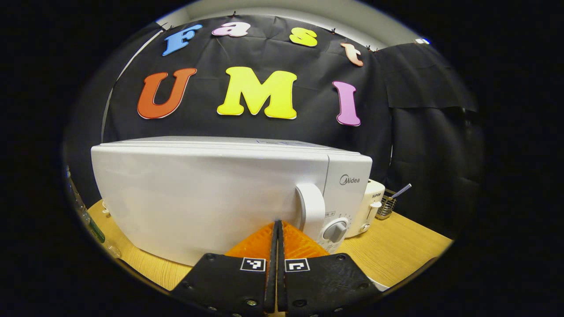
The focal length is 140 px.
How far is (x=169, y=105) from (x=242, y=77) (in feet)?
1.142

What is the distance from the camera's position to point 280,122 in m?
0.555

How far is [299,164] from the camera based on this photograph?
12.5cm

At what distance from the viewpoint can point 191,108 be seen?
1.502ft

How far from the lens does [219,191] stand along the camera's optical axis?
11.1 centimetres

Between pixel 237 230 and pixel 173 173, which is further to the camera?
pixel 237 230

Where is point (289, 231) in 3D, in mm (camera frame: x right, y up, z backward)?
(9, -74, -114)

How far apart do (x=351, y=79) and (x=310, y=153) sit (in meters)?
0.795

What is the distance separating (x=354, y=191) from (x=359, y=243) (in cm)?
24.2

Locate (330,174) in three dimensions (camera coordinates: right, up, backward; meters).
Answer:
(0.051, -0.016, -0.135)

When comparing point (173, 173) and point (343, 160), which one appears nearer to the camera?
point (173, 173)

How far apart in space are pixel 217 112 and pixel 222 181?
49.4cm

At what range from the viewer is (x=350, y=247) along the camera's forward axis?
0.786 ft

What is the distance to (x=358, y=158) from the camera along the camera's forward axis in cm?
14.3

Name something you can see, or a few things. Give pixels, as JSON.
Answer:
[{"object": "round dial", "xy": [335, 230]}]

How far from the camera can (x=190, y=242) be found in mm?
111

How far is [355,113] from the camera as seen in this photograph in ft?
2.038

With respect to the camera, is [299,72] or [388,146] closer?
[299,72]
